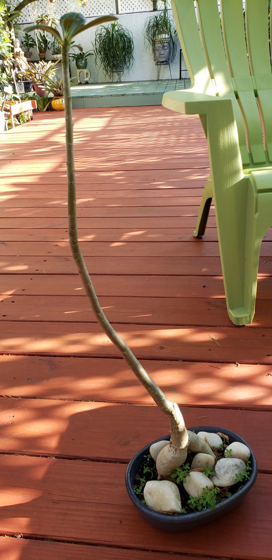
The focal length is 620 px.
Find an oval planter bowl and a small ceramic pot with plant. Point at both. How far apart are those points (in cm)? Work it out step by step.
Oval planter bowl: pixel (194, 515), depth: about 89.6 cm
Small ceramic pot with plant: pixel (184, 447), depth: about 95.5 cm
Gap across the image: about 8.3 cm
Depth gap = 95.5 - 89.6 = 5.9 cm
Total distance = sqrt(gap across the image^2 + depth gap^2) = sqrt(8.3^2 + 5.9^2) = 10.2 cm
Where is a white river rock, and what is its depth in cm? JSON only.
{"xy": [162, 497], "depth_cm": 92.2}
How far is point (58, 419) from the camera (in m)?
1.171
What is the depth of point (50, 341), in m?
1.418
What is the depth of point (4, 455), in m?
1.096
